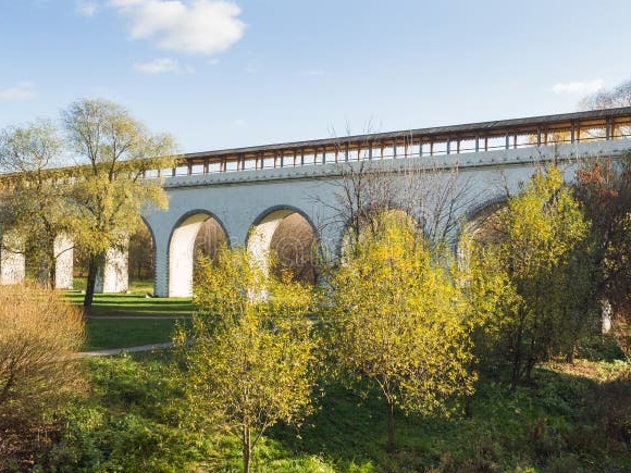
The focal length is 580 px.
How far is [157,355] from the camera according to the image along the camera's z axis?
49.5 feet

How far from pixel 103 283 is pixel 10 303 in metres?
29.1

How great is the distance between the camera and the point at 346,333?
11.9 meters

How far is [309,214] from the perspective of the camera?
30377mm

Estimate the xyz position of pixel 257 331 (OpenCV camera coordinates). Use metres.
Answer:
(-0.92, 1.52, 9.39)

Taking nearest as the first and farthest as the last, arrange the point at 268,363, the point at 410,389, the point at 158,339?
the point at 268,363 → the point at 410,389 → the point at 158,339

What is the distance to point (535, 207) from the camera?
48.1 feet

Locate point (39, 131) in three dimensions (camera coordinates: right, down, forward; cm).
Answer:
(-1093, -419, 2384)

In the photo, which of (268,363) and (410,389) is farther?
(410,389)

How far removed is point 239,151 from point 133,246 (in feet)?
56.9

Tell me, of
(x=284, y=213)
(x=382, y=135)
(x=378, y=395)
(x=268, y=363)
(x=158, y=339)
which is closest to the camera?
(x=268, y=363)

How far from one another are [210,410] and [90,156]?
17.1 metres

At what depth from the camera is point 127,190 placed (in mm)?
23635

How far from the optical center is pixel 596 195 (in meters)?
19.2

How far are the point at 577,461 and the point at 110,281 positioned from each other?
3232cm

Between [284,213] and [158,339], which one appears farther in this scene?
[284,213]

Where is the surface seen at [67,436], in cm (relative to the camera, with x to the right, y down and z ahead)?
(-396, 321, 960)

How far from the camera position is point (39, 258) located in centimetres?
2299

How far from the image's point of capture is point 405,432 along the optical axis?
41.1 feet

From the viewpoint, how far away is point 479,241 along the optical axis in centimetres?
1759

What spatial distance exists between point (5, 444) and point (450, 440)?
330 inches

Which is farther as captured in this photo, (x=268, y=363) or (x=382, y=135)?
(x=382, y=135)

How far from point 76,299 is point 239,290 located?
23153mm
